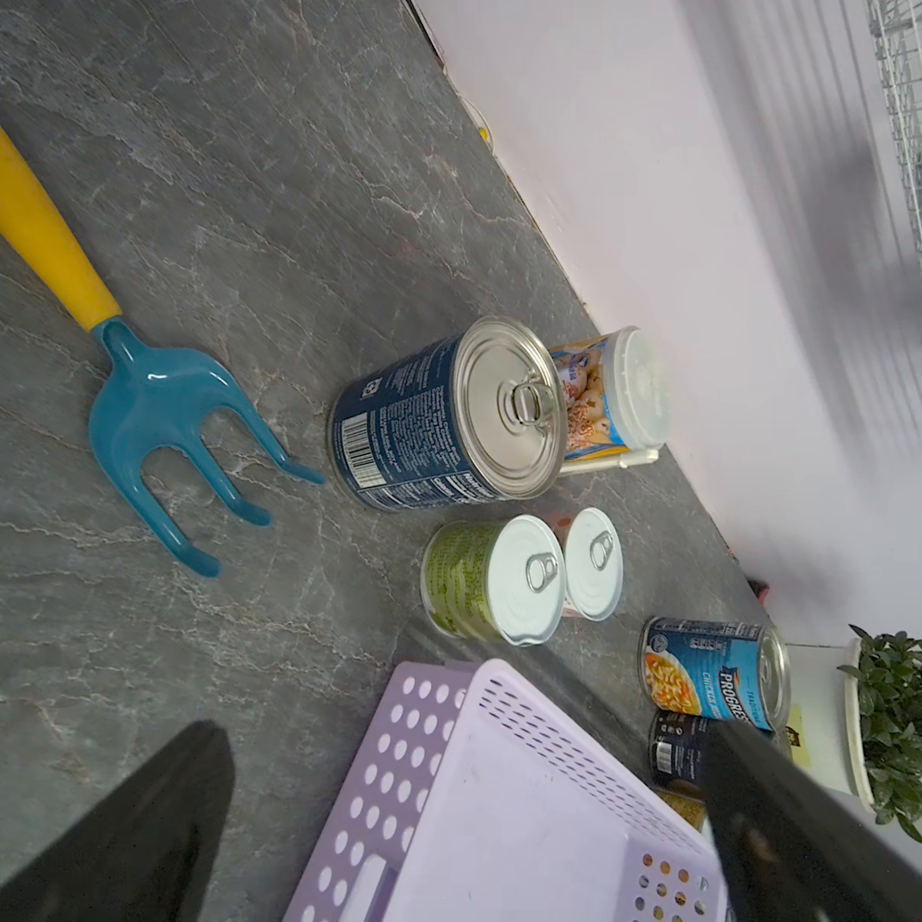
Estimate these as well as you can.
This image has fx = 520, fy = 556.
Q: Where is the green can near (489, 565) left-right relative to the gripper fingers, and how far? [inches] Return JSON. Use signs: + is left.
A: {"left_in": -0.7}
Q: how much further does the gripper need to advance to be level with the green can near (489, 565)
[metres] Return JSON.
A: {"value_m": 0.177}
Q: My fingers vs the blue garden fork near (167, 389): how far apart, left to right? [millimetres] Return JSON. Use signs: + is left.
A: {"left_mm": 134}
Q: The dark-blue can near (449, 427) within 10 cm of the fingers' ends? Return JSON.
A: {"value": false}
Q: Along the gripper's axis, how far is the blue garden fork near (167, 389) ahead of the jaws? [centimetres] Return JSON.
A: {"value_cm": 16.4}
